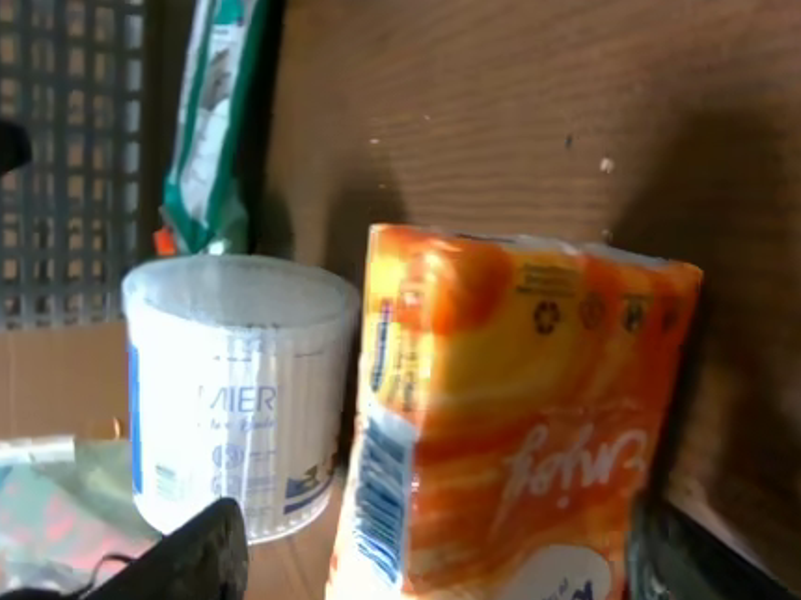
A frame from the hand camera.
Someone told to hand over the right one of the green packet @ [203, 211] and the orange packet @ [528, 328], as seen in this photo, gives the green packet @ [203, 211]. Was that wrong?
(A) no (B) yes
B
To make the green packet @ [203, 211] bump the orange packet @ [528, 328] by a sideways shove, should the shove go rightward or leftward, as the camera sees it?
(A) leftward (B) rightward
B
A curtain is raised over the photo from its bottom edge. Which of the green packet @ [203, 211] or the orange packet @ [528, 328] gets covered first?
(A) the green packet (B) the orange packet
B
